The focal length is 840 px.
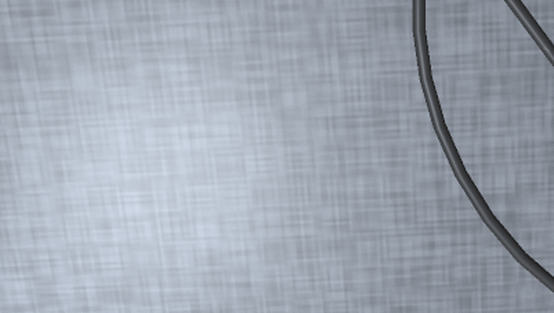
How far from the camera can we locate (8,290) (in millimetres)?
252

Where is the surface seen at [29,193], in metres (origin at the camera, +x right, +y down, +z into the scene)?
(-0.066, 0.010, 0.241)

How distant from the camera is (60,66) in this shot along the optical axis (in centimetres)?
22.7

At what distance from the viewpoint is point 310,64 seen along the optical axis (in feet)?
0.72

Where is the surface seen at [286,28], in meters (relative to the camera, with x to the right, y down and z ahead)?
(0.002, -0.033, 0.216)

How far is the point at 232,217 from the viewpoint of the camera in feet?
0.77

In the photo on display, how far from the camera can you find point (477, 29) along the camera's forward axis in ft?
0.69

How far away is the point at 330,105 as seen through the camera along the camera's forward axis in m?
0.22

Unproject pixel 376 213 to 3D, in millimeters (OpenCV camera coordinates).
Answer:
(27, 16, 230)

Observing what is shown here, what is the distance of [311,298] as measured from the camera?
242 mm

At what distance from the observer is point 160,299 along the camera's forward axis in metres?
0.25

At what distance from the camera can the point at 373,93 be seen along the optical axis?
0.22 m
